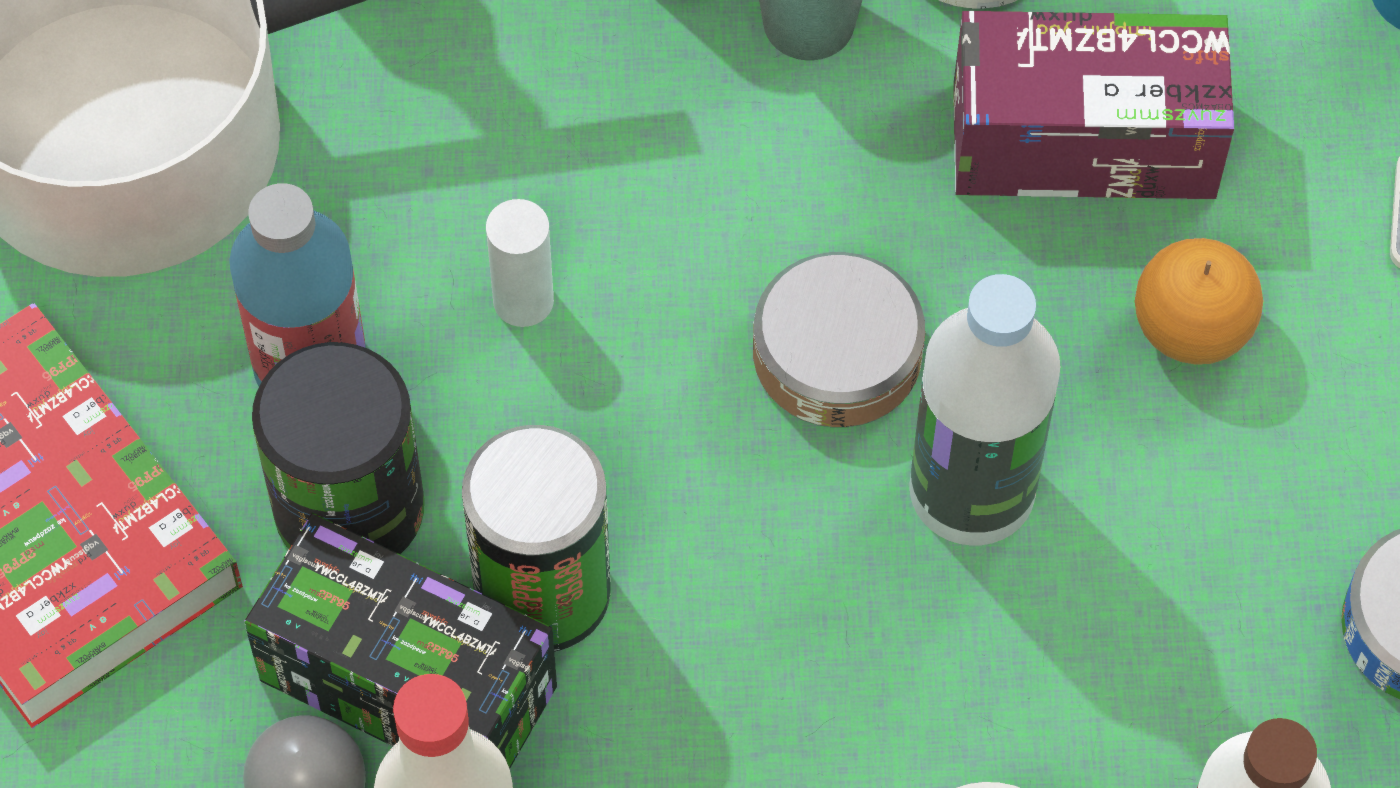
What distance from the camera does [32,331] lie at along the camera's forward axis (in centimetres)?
181.3

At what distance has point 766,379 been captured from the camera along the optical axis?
1.82 metres

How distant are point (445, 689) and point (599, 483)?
0.19 meters

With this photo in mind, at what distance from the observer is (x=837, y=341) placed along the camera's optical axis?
1.81 metres

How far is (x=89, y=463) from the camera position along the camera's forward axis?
178.0 centimetres

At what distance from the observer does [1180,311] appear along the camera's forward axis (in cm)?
179.7

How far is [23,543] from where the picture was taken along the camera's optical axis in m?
1.76

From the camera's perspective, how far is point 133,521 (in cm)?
176.6

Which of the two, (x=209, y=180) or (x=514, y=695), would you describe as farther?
(x=209, y=180)

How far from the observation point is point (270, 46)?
1.93 metres

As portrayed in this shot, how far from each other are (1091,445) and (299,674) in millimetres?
409

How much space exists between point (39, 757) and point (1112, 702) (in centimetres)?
51.3

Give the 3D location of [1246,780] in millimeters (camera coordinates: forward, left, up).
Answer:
(1589, -237, -168)

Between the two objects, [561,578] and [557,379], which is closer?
[561,578]

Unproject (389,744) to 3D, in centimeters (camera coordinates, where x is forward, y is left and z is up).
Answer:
(174.5, 14.8, -16.7)

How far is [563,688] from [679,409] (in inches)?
6.31
